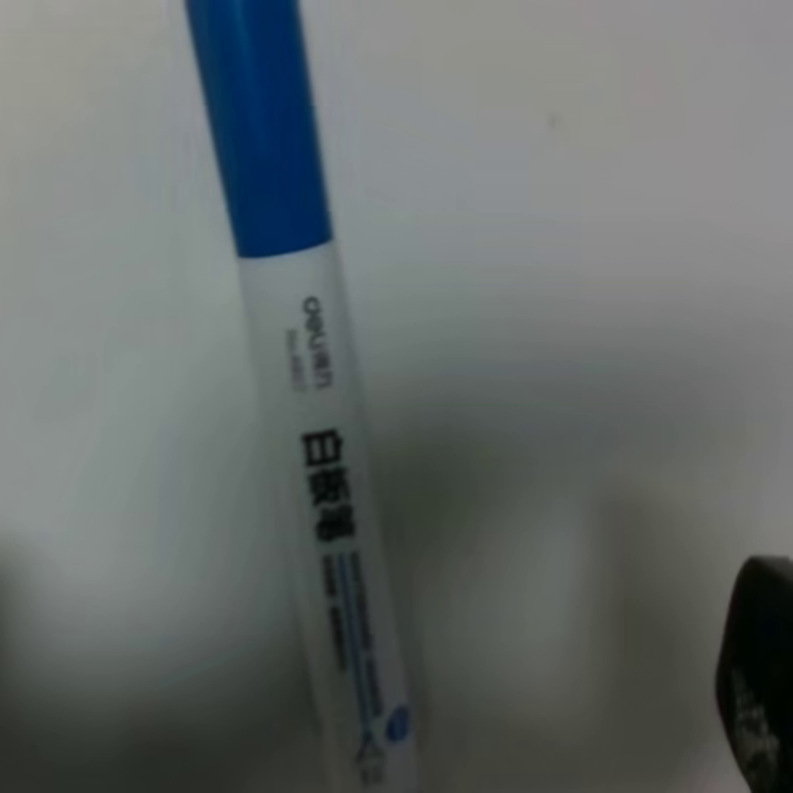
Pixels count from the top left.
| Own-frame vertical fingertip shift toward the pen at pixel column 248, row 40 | Up |
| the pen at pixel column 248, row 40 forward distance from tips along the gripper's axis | 1.5 inches |
